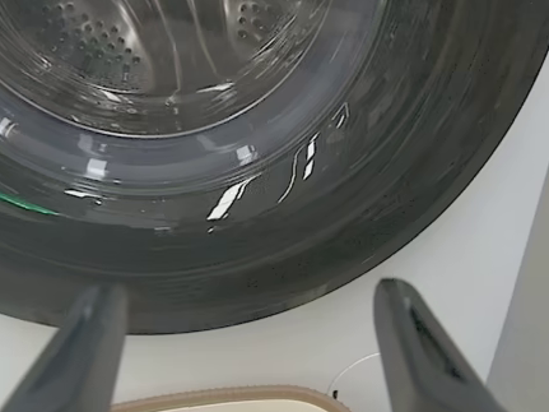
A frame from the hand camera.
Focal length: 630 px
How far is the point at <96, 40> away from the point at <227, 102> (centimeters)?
about 9.7 cm
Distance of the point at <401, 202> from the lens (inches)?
about 16.4 in
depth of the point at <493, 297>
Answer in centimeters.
about 53.5 cm
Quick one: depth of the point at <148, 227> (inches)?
about 16.5 in
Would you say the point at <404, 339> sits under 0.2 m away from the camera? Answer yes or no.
yes
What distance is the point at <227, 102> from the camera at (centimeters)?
about 44.4 cm
